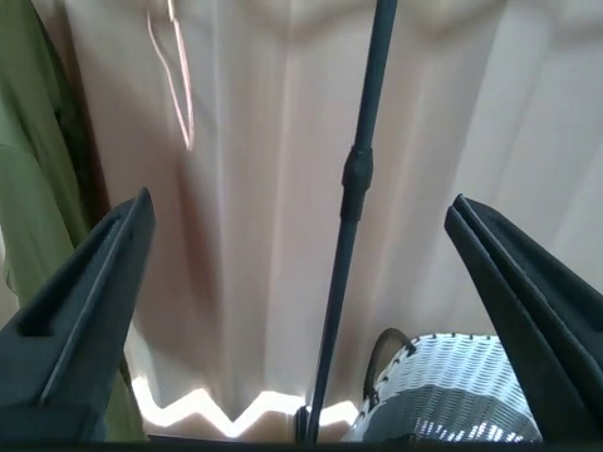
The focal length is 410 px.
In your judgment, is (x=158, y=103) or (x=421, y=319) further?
(x=421, y=319)

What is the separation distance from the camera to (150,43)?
1.851ft

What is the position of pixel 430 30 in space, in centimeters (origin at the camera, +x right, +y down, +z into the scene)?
(18.9, -28.8, 61.1)

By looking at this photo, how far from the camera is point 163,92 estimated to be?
2.000ft

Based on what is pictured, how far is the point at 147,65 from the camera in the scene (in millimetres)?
584

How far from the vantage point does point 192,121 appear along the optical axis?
648 mm

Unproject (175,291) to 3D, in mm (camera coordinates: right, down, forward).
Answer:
(-267, 139, 848)

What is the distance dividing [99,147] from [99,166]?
0.039 metres

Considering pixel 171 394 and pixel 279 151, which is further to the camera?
pixel 171 394

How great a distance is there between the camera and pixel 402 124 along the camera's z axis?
27.32 inches

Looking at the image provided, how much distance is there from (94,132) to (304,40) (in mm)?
360

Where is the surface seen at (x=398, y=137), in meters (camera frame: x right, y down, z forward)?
(0.165, -0.151, 0.705)

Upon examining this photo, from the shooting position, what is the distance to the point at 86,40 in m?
0.553

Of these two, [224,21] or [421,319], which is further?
[421,319]

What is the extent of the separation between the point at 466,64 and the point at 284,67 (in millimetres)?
277

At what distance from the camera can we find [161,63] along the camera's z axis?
0.585m

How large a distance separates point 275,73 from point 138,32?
0.206m

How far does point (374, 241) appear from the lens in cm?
83.0

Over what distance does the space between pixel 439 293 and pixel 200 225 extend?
510mm

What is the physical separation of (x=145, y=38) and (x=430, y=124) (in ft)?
1.524

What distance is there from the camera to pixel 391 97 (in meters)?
0.664
